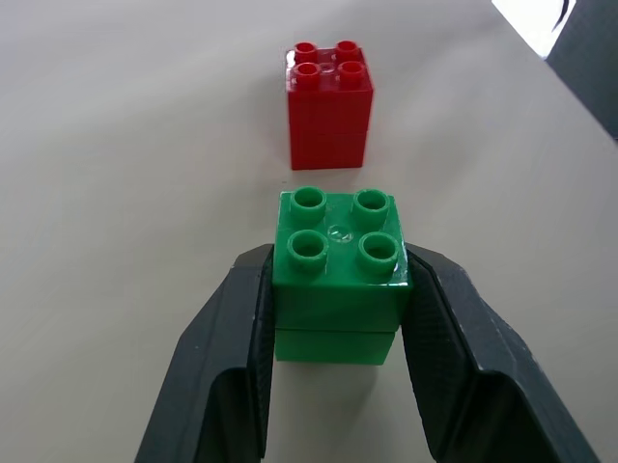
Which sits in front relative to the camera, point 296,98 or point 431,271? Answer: point 431,271
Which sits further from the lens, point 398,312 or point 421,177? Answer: point 421,177
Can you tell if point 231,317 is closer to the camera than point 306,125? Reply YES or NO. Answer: YES
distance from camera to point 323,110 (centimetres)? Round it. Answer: 14 centimetres
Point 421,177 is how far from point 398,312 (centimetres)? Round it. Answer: 9 centimetres
